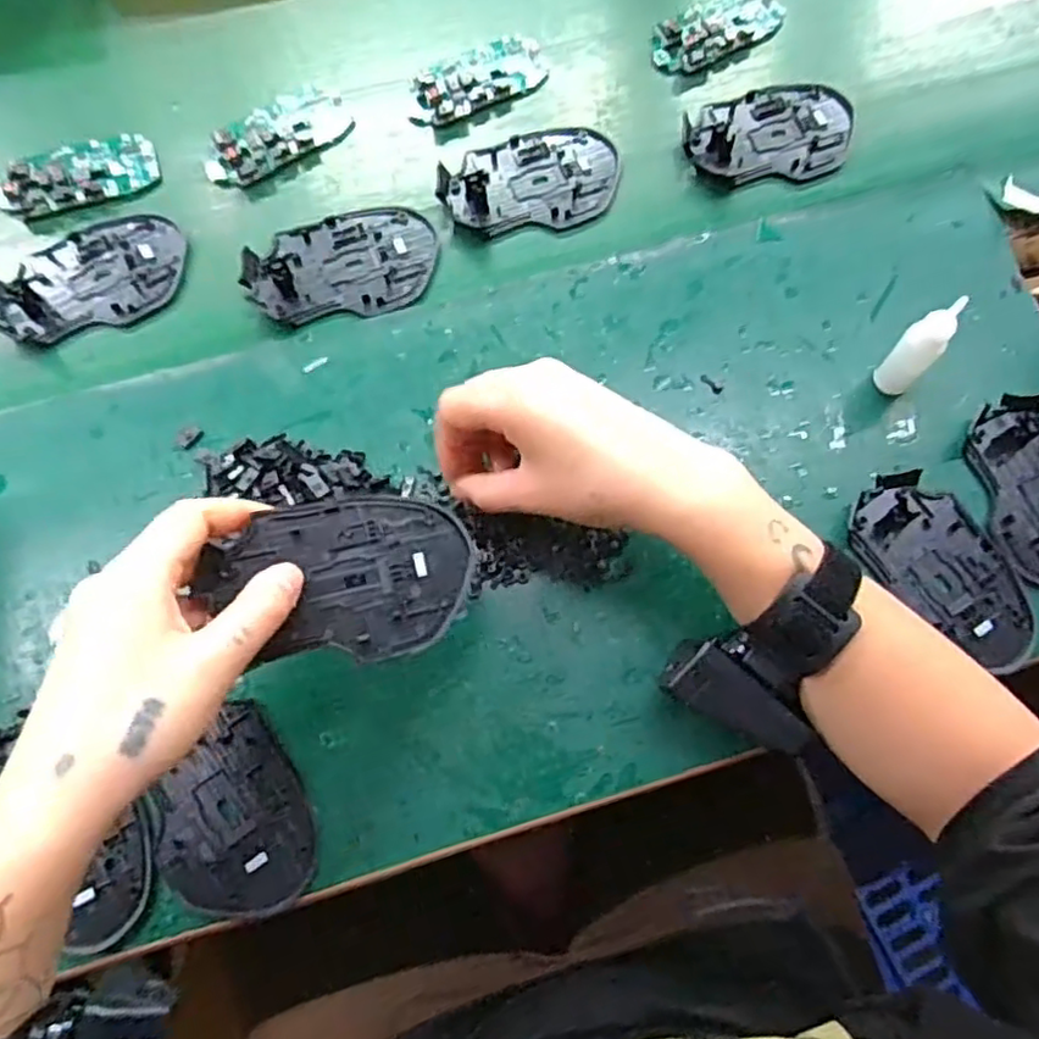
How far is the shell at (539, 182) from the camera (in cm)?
47.5
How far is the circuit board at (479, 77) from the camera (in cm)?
49.3
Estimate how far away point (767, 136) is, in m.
0.481
